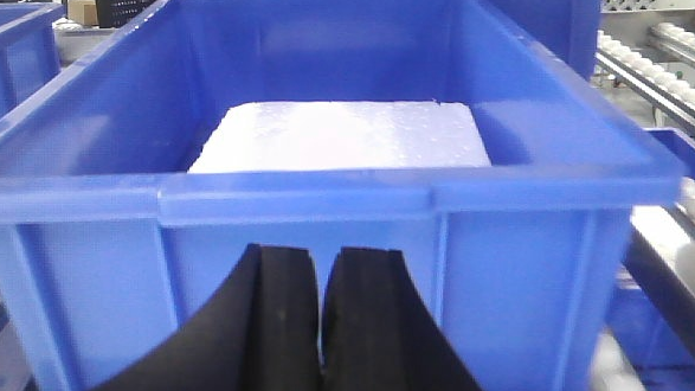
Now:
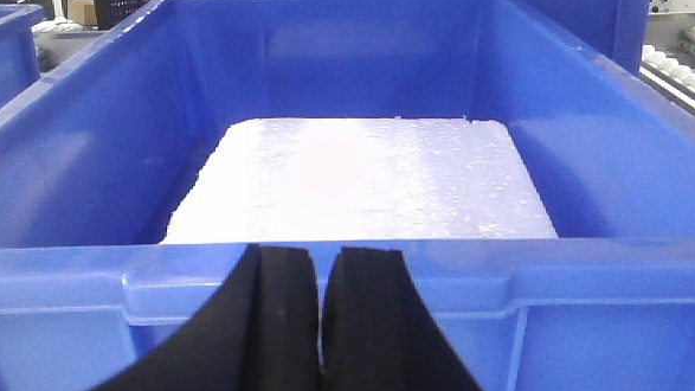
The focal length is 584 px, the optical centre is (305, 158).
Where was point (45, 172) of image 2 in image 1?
[80, 138]
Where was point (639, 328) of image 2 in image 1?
[531, 234]
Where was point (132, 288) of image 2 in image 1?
[165, 200]
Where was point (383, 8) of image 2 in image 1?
[365, 6]
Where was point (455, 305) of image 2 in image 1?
[388, 209]
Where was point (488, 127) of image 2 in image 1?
[454, 108]
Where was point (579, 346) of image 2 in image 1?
[488, 248]
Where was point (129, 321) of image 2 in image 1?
[163, 225]
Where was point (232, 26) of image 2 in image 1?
[231, 22]
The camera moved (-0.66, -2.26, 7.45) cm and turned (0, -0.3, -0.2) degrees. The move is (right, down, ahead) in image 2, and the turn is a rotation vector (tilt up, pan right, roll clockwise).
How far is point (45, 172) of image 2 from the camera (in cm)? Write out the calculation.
Match in image 1: (80, 138)
Lens distortion: small
Corrected for the turn = (80, 138) rotated by (0, 0.3, 0.2) degrees = (84, 137)
Disparity in x = 84 - 45 = 39 px
Pixels from centre = 84 - 305 = -221 px
Depth = (focal length * move right - pixels from centre * move ahead) / disparity = (584 * (-0.66) - (-221) * 7.45) / 39 = (-385.44 - (-1646.45)) / 39 = 1261.01 / 39 = 32.3 cm
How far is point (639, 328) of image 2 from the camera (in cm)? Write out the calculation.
Match in image 1: (531, 234)
Lens distortion: small
Corrected for the turn = (531, 234) rotated by (0, 0.3, 0.2) degrees = (534, 235)
Disparity in x = 534 - 639 = -105 px
Pixels from centre = 534 - 305 = 229 px
Depth = (focal length * move right - pixels from centre * move ahead) / disparity = (584 * (-0.66) - 229 * 7.45) / (-105) = (-385.44 - 1706.05) / (-105) = -2091.49 / (-105) = 19.9 cm
